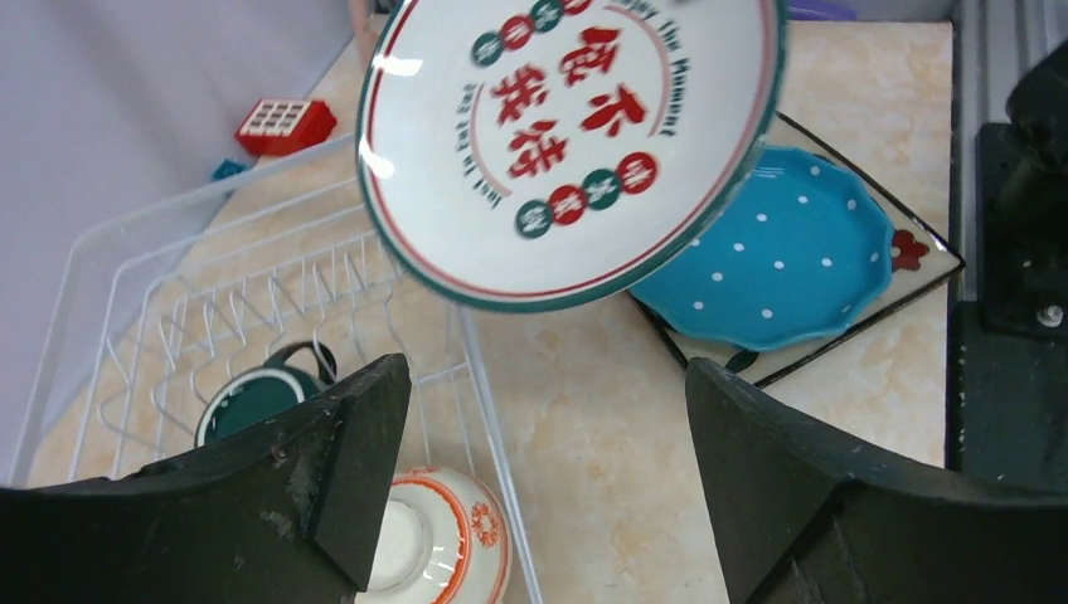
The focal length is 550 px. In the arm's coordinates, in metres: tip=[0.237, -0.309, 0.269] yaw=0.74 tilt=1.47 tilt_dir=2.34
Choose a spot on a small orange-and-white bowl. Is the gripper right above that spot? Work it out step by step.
Small orange-and-white bowl: pixel (433, 542)
Where the gripper would land: (635, 543)
Error right in the image ~ -0.105 m
Error up in the image ~ -0.010 m
Image right, in the arm's axes = (cos(yaw), sin(yaw)) = (cos(0.74), sin(0.74)) = (0.738, 0.674)
Image up, in the arm's axes = (-sin(yaw), cos(yaw)) = (-0.674, 0.738)
Move = error right * image right + error up * image up = -0.105 * (0.738, 0.674) + (-0.010) * (-0.674, 0.738) = (-0.071, -0.078) m
Target = tip + move = (0.237, -0.309) + (-0.071, -0.078) = (0.166, -0.387) m
Distance to move = sqrt((-0.071)**2 + (-0.078)**2) = 0.105 m
Lined up (within 0.02 m)? 0.105 >= 0.02, so no
